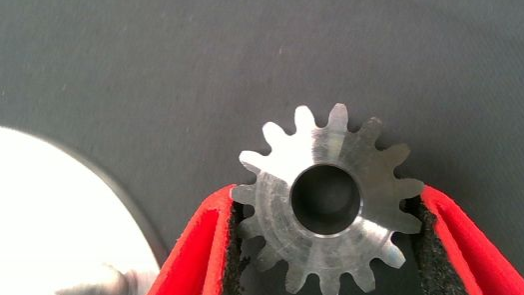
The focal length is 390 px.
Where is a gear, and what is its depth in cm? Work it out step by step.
Position in the image: (328, 256)
Edge pixels: (295, 133), (373, 289)
Size in pixels = sqrt((373 - 295)^2 + (289 - 133)^2) = 174 px
Real size ≈ 3.7 cm
Depth = focal length * real size / size in pixels = 390 * 3.7 / 174 = 8.3 cm
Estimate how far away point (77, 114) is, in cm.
11.4
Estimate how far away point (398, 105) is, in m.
0.108
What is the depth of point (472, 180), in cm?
10.4
